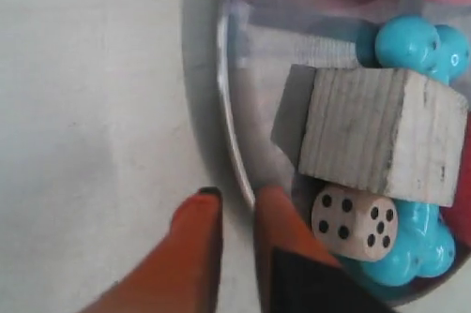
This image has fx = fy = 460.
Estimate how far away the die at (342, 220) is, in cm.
19.9
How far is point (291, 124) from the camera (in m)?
0.21
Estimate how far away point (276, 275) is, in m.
0.08
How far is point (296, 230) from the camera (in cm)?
9.3
